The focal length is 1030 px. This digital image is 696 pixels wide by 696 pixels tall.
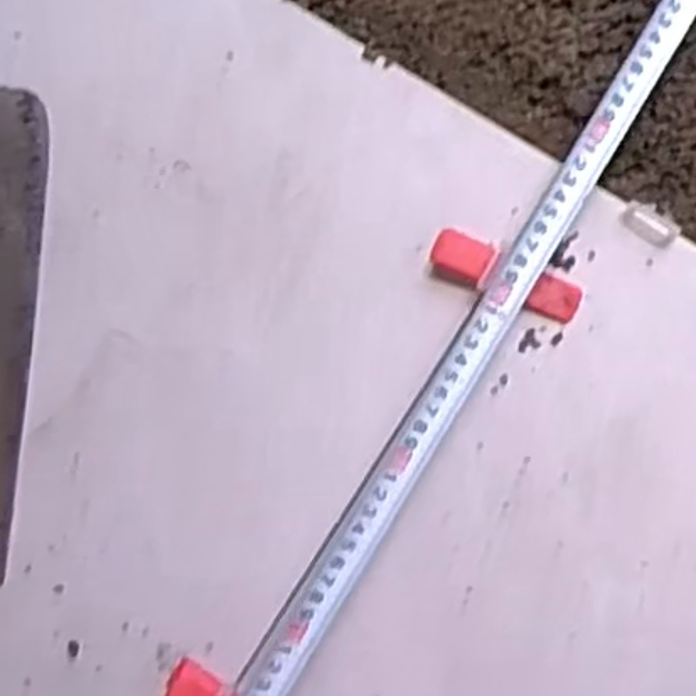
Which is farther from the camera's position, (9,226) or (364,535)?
(9,226)

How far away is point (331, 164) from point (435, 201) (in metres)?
0.064

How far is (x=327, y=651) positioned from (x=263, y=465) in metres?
0.102

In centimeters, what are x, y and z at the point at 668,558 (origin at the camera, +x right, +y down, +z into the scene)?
(16.8, 10.9, 54.3)

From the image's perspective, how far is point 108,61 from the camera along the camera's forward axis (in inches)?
23.37

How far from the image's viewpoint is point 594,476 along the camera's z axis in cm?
55.1

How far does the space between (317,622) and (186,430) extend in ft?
0.429

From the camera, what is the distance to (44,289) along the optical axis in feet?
1.939

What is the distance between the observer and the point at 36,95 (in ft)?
1.949

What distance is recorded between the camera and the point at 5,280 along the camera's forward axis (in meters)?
0.587

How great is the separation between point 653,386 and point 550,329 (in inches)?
2.44

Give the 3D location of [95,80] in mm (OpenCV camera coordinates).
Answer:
(-147, -157, 594)

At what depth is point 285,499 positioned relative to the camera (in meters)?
0.577

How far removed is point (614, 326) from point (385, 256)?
130 mm

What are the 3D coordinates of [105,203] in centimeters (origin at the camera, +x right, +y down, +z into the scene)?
(-13.8, -8.4, 59.1)

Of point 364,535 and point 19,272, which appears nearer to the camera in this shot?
point 364,535

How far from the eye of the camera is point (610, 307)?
549 millimetres

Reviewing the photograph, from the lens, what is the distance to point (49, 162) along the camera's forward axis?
0.592m

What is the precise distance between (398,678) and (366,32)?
0.353 metres

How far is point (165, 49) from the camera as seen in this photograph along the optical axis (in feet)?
1.937
